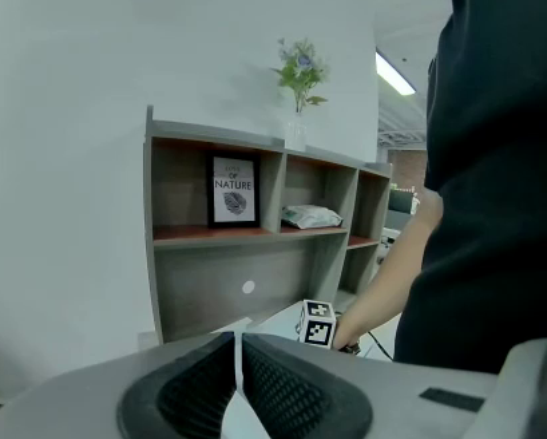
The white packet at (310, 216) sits 610 millimetres from the camera.
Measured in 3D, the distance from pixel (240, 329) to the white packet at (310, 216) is 393 millimetres.
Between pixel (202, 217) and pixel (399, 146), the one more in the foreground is pixel (202, 217).
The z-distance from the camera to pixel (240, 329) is 518 millimetres.
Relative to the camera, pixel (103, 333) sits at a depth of 397 millimetres.
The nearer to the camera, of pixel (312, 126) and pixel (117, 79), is pixel (117, 79).
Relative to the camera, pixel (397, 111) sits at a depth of 3560 millimetres.
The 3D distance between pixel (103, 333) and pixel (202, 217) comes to 456 millimetres.
